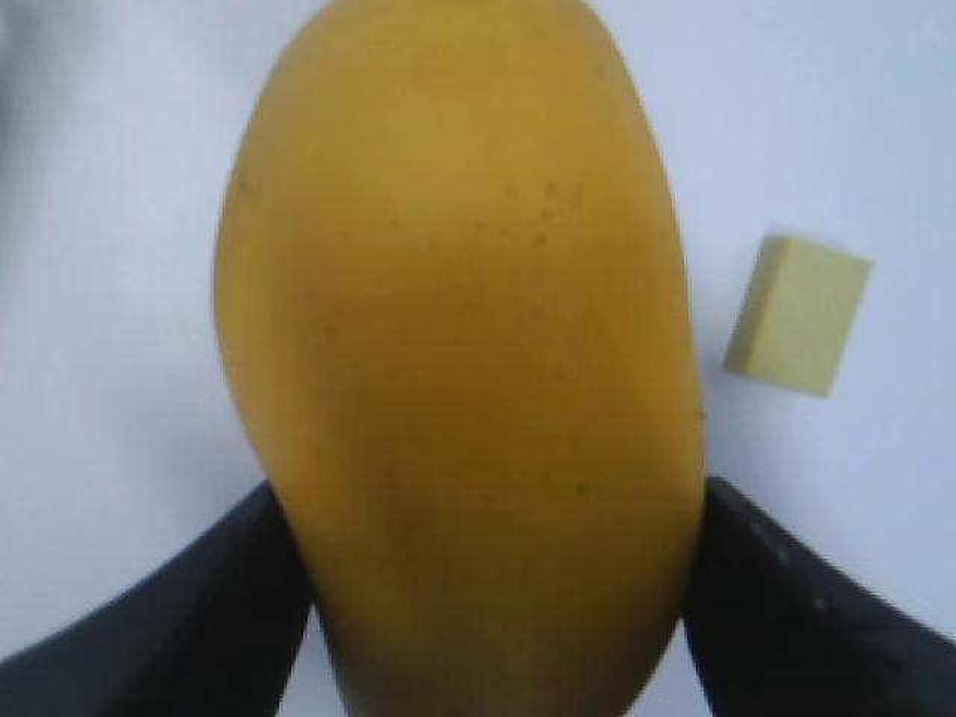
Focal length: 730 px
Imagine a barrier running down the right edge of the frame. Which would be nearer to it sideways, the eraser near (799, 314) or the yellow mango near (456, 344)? The eraser.
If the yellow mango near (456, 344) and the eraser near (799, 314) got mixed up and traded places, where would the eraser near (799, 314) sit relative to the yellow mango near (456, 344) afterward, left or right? Left.
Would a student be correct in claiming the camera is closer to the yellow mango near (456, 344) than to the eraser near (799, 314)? Yes.
